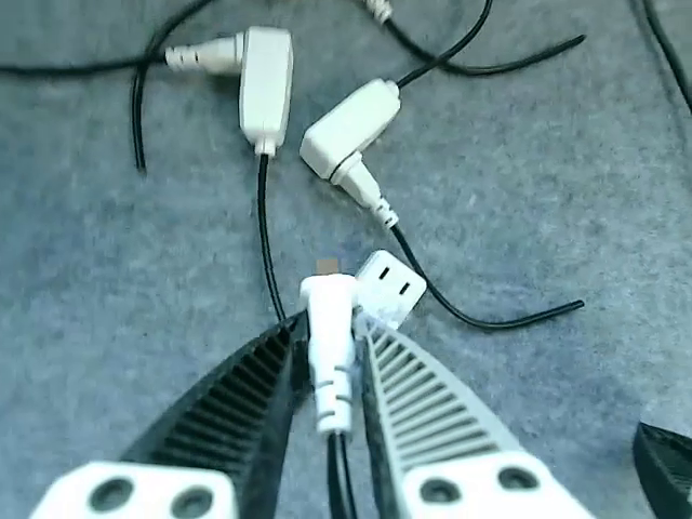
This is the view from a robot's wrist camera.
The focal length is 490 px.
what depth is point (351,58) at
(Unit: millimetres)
Roughly 259 millimetres from the viewpoint.
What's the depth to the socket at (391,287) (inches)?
It's roughly 8.8 inches from the lens.
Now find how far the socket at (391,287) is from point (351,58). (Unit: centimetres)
Approximately 12.5 centimetres.
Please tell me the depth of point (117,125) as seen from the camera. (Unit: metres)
Its depth is about 0.235 metres.
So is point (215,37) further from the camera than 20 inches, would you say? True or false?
False.
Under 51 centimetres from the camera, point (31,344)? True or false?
True.
